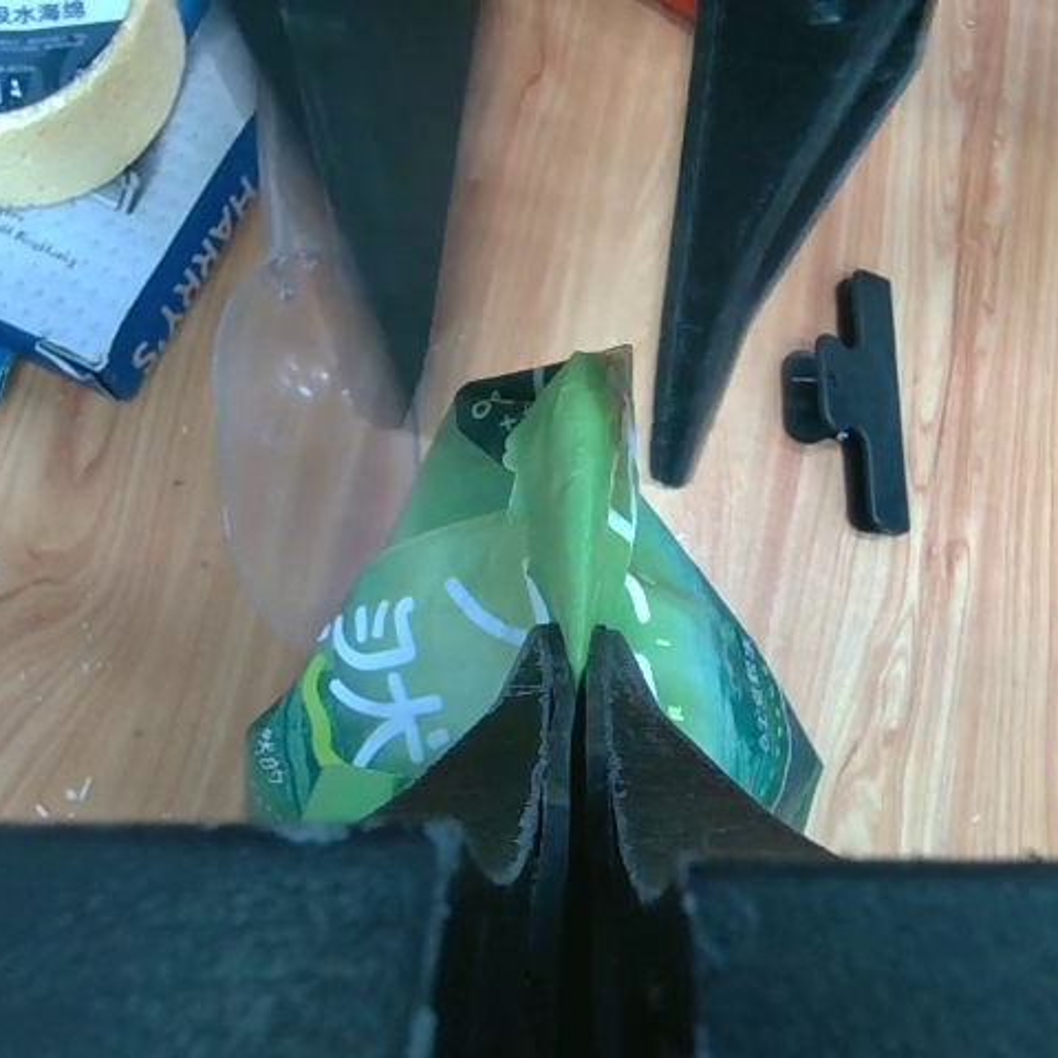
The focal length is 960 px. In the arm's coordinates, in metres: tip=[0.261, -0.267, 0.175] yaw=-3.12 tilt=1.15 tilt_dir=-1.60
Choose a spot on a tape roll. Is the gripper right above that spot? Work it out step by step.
Tape roll: pixel (3, 98)
Where the gripper would land: (514, 722)
Offset right in the image ≈ -0.145 m
Offset up in the image ≈ 0.152 m
Image right, in the arm's axes = (cos(yaw), sin(yaw)) = (cos(-3.12), sin(-3.12)) = (-1.000, -0.022)
Image up, in the arm's axes = (-sin(yaw), cos(yaw)) = (0.022, -1.000)
Move = offset right · image right + offset up · image up = -0.145 · (-1.000, -0.022) + 0.152 · (0.022, -1.000) = (0.148, -0.149) m
Target = tip + move = (0.261, -0.267) + (0.148, -0.149) = (0.409, -0.416) m
Distance to move = √(0.148² + (-0.149)²) = 0.210 m
Lined up (within 0.02 m)? 0.210 ≥ 0.02, so no
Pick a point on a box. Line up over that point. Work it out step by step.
Box: pixel (60, 285)
Where the gripper would land: (514, 722)
Offset right in the image ≈ -0.141 m
Offset up in the image ≈ 0.121 m
Image right, in the arm's axes = (cos(yaw), sin(yaw)) = (cos(-3.12), sin(-3.12)) = (-1.000, -0.022)
Image up, in the arm's axes = (-sin(yaw), cos(yaw)) = (0.022, -1.000)
Move = offset right · image right + offset up · image up = -0.141 · (-1.000, -0.022) + 0.121 · (0.022, -1.000) = (0.144, -0.118) m
Target = tip + move = (0.261, -0.267) + (0.144, -0.118) = (0.405, -0.385) m
Distance to move = √(0.144² + (-0.118)²) = 0.186 m
Lined up before moving (within 0.02 m)? 0.186 ≥ 0.02, so no
